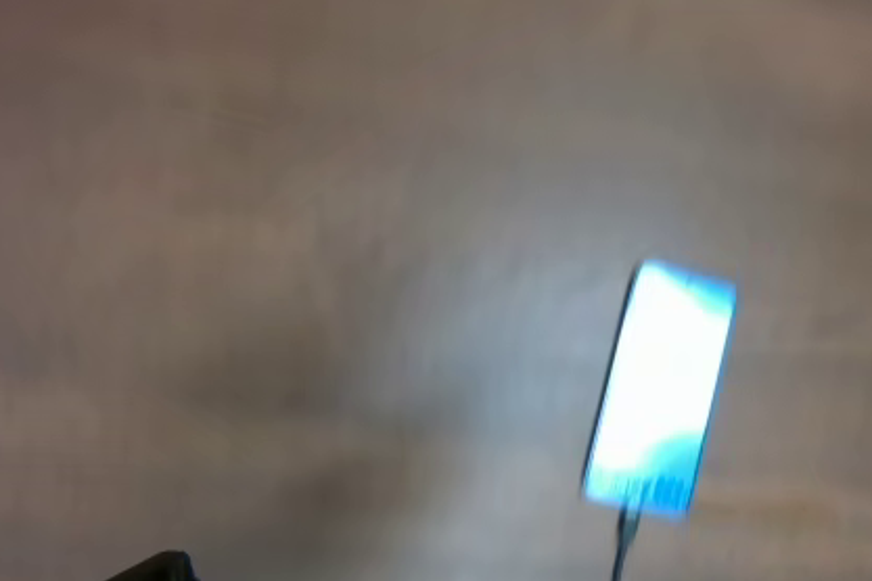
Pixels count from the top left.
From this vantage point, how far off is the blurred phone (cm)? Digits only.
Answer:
46.1
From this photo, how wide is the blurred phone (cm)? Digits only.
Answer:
7.5
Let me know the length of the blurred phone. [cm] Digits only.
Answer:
16.5
